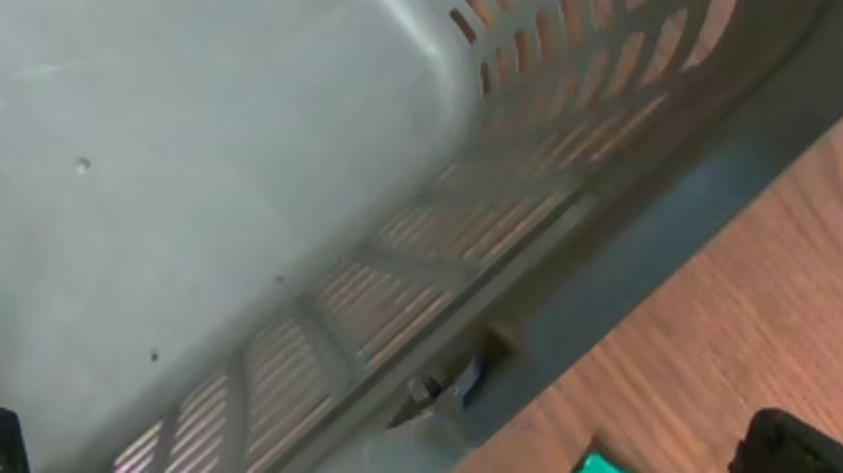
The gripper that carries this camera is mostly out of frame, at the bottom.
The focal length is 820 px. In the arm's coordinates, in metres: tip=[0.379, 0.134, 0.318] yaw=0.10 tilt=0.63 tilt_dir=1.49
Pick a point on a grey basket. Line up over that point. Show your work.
Grey basket: pixel (152, 154)
Going straight down, the gripper lands at: (291, 335)
Error right in the picture ~ -0.071 m
Error up in the picture ~ 0.086 m
Picture right, in the arm's axes = (cos(yaw), sin(yaw)) = (cos(0.10), sin(0.10)) = (0.995, 0.100)
Picture up, in the arm's axes = (-sin(yaw), cos(yaw)) = (-0.100, 0.995)
Move = error right * picture right + error up * picture up = -0.071 * (0.995, 0.100) + 0.086 * (-0.100, 0.995) = (-0.079, 0.078) m
Target = tip + move = (0.379, 0.134) + (-0.079, 0.078) = (0.300, 0.212) m
Length of the move = sqrt((-0.079)**2 + 0.078**2) = 0.111 m
Lined up to begin with (within 0.02 m)? 0.111 >= 0.02, so no
